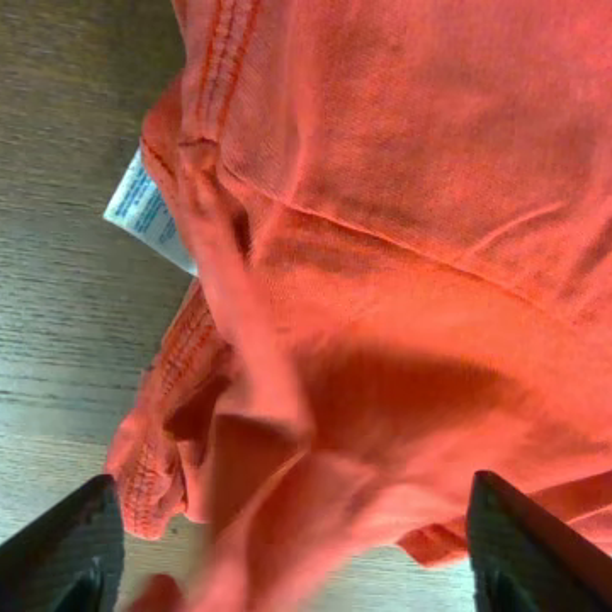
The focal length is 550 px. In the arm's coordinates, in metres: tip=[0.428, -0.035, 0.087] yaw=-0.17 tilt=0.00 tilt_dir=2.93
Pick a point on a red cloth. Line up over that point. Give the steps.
Red cloth: at (504, 198)
Where the gripper would land: (298, 283)
Offset right in the image ~ 0.049 m
Offset up in the image ~ 0.039 m
Image right, in the arm's axes = (cos(yaw), sin(yaw)) = (cos(-0.17), sin(-0.17)) = (0.986, -0.169)
Image up, in the arm's axes = (-sin(yaw), cos(yaw)) = (0.169, 0.986)
Move = offset right * image right + offset up * image up = 0.049 * (0.986, -0.169) + 0.039 * (0.169, 0.986) = (0.055, 0.030) m
Goal = tip + move = (0.428, -0.035) + (0.055, 0.030) = (0.483, -0.005) m
Distance to move = sqrt(0.055**2 + 0.030**2) = 0.063 m
Lined up before moving (within 0.02 m)? 0.063 >= 0.02, so no
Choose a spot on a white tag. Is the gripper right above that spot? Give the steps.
White tag: at (136, 211)
Where the gripper would land: (298, 283)
Offset right in the image ~ -0.046 m
Offset up in the image ~ 0.027 m
Image right, in the arm's axes = (cos(yaw), sin(yaw)) = (cos(-0.17), sin(-0.17)) = (0.986, -0.169)
Image up, in the arm's axes = (-sin(yaw), cos(yaw)) = (0.169, 0.986)
Move = offset right * image right + offset up * image up = -0.046 * (0.986, -0.169) + 0.027 * (0.169, 0.986) = (-0.041, 0.034) m
Goal = tip + move = (0.428, -0.035) + (-0.041, 0.034) = (0.387, -0.001) m
Distance to move = sqrt((-0.041)**2 + 0.034**2) = 0.053 m
Lined up (within 0.02 m)? 0.053 >= 0.02, so no
